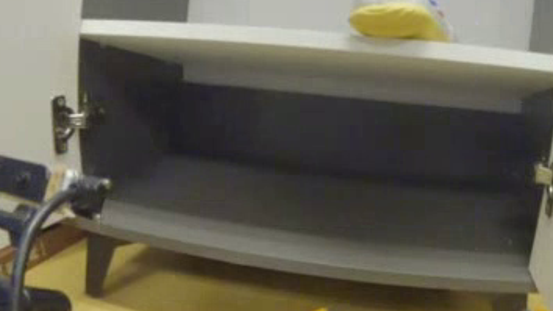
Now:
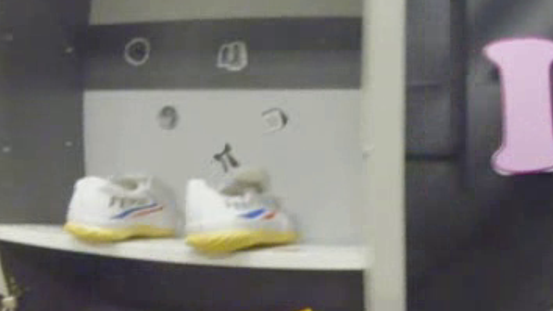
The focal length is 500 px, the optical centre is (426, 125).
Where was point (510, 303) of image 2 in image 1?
out of view
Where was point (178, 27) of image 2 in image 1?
out of view
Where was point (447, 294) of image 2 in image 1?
out of view
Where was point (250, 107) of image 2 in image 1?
out of view
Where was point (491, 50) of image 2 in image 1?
out of view
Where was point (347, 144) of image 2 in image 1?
out of view
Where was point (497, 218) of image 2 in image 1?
out of view
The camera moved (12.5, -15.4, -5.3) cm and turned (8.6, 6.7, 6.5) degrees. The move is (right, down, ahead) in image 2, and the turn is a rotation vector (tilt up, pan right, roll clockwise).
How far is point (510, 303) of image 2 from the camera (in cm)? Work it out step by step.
In image 1: out of view, so can't triangulate
Estimated depth ≈ 99.1 cm
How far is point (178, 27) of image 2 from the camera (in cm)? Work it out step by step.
In image 1: out of view, so can't triangulate
Estimated depth ≈ 70.4 cm
